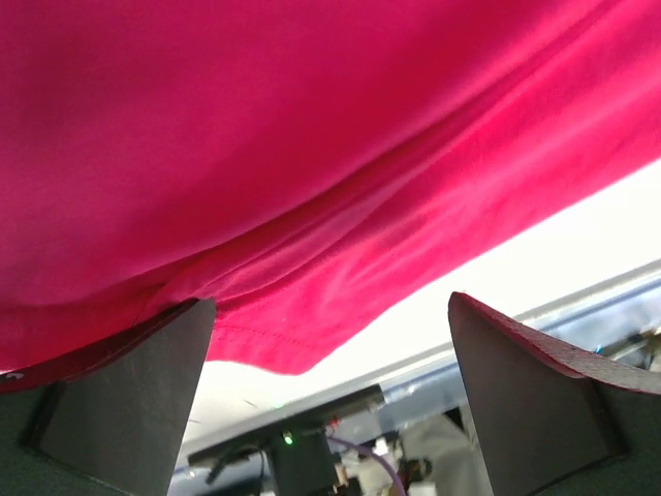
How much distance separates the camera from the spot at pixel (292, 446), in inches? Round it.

~15 inches

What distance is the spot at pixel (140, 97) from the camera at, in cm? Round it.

~9 centimeters

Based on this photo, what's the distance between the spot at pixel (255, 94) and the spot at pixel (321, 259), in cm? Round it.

~7 centimeters

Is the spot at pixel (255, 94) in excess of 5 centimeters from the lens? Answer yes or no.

yes

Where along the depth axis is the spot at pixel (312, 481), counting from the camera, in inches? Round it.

~14 inches

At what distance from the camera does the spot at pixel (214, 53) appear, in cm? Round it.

~9 centimeters

